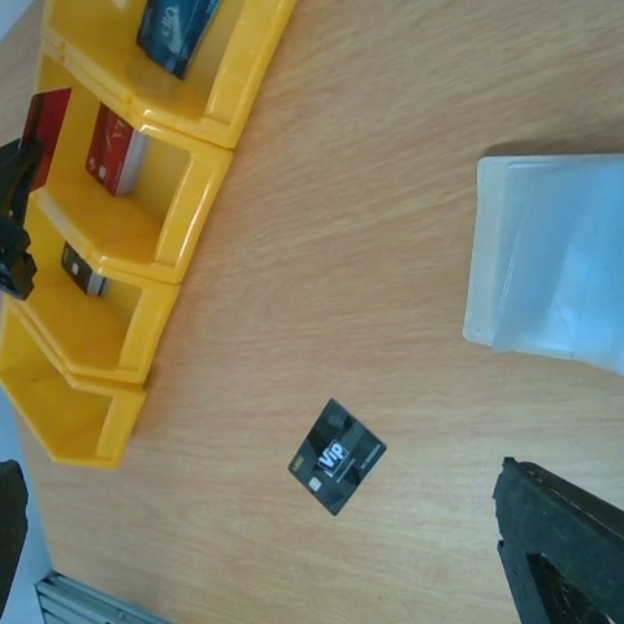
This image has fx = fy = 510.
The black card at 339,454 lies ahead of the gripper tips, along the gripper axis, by 22.7 cm.
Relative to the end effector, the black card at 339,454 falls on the right.
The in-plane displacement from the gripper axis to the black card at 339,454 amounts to 6.0 cm right and 19.4 cm down.
